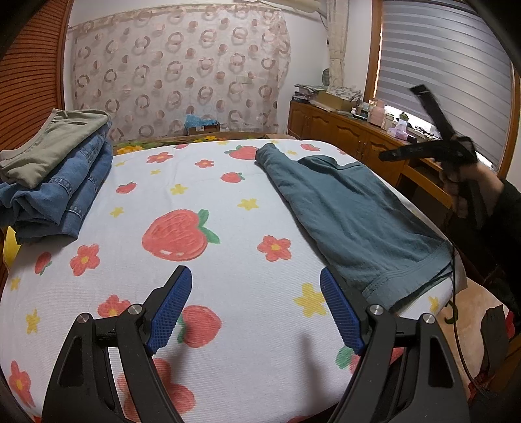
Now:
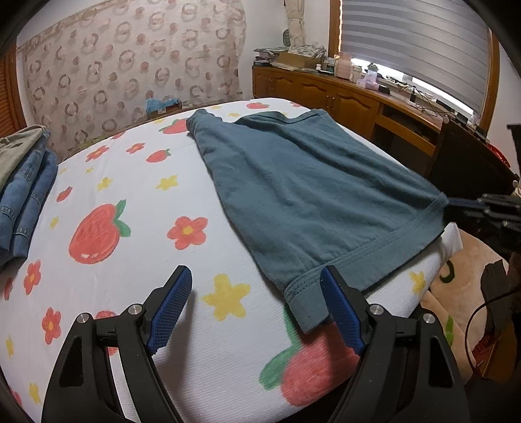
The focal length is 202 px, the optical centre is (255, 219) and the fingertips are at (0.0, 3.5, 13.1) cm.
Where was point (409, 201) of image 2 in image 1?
[427, 241]
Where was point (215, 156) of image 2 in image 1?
[295, 190]
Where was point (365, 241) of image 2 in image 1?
[402, 269]
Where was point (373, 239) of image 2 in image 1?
[406, 267]
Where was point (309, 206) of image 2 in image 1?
[366, 241]
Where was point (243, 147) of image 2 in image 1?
[316, 187]
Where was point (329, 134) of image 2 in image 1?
[371, 182]
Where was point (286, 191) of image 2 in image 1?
[349, 228]
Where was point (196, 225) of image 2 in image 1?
[282, 244]
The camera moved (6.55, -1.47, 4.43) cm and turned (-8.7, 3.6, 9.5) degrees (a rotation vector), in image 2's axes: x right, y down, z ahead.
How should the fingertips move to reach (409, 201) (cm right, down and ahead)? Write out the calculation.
Same point in image 1: (427, 241)
Lens distortion: too large to triangulate
Depth: about 17.0 cm
Right of the camera: about 16.7 cm
Down from the camera: about -1.9 cm
Offset = (right, down, depth) - fingertips = (16.7, -1.9, 17.0) - (0.0, 3.5, 13.1) = (16.7, -5.4, 3.9) cm
Between the fingers? no
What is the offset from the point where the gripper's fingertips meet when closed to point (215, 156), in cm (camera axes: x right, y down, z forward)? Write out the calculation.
Same point in image 1: (295, 190)
Lens distortion: small
With the camera's turn undone = (295, 190) rotated by (8.7, -3.6, -9.5) degrees = (275, 153)
Disparity in x = 275 - 215 = 60 px
Pixels from centre = 275 - 255 = 20 px
Depth = (focal length * move right - pixels from centre * move ahead) / disparity = (202 * 6.55 - 20 * 4.43) / 60 = (1323.1 - 88.6) / 60 = 1234.5 / 60 = 20.6 cm
Right of the camera: about -4.2 cm
Down from the camera: about -6.7 cm
Offset = (right, down, depth) - fingertips = (-4.2, -6.7, 20.6) - (0.0, 3.5, 13.1) = (-4.2, -10.2, 7.5) cm
Between the fingers? no
